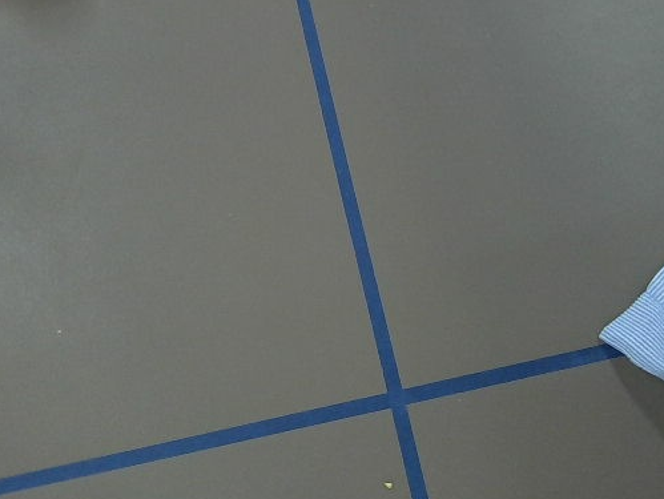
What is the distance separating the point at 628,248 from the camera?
419mm

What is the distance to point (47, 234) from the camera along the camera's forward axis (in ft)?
1.51

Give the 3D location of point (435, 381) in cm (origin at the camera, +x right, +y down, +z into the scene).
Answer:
(6.8, 8.7, 40.7)

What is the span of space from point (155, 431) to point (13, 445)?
0.10m

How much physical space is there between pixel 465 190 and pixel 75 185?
29.1cm

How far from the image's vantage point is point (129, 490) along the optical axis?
40.6 cm

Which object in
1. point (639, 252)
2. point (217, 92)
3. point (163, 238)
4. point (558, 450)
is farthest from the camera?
point (217, 92)

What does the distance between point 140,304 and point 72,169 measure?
122 millimetres

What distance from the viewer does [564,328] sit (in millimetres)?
409

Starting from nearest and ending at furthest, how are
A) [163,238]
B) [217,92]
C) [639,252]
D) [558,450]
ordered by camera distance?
[558,450]
[639,252]
[163,238]
[217,92]

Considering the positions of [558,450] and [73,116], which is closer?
[558,450]

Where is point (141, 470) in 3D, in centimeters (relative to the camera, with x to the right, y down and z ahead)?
(-12.5, 14.5, 40.8)

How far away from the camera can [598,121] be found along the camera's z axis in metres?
0.45

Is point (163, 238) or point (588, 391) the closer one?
point (588, 391)

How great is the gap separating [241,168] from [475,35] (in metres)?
0.21

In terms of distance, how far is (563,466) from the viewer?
15.19 inches

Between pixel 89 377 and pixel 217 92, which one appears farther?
pixel 217 92

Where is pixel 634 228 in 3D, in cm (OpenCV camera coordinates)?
(20.7, -1.5, 42.3)

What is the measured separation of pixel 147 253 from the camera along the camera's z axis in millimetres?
450

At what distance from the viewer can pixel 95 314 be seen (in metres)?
0.44

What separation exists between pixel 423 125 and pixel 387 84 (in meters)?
0.04

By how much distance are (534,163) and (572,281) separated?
0.09 meters

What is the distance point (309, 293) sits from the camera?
0.43 m
